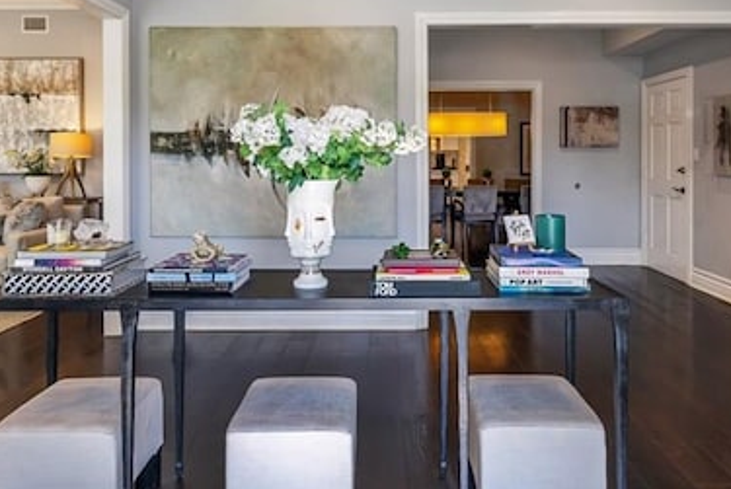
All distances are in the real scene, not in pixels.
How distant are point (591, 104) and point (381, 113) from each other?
3980 millimetres

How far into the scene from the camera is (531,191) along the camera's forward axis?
8154 millimetres

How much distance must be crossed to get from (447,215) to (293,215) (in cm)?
730

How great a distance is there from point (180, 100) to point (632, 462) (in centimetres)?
370

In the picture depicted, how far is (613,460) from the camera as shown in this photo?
282 cm

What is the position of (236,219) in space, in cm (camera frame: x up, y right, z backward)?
(19, -93, -487)

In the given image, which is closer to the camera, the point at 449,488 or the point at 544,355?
the point at 449,488

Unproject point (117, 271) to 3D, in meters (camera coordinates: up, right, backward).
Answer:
(-0.08, -0.80, -2.22)

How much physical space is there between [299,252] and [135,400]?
771 millimetres

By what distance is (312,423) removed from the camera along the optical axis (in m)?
2.17

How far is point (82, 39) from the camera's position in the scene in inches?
282

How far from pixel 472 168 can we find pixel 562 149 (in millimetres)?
4287

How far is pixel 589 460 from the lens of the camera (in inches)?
83.0

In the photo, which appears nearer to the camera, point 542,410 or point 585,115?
point 542,410

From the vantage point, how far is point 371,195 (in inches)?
188

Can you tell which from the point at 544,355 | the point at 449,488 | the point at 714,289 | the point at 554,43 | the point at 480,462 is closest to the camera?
the point at 480,462

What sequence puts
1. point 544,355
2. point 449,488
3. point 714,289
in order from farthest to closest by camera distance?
point 714,289 → point 544,355 → point 449,488

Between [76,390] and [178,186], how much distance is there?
8.48 ft

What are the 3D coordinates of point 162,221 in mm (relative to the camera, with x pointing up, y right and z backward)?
(179, -1460, -4884)

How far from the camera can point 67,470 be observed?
2168 mm

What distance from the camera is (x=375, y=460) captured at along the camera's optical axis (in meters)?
2.83

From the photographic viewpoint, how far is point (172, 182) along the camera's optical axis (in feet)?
15.9

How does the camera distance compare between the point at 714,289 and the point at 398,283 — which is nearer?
the point at 398,283
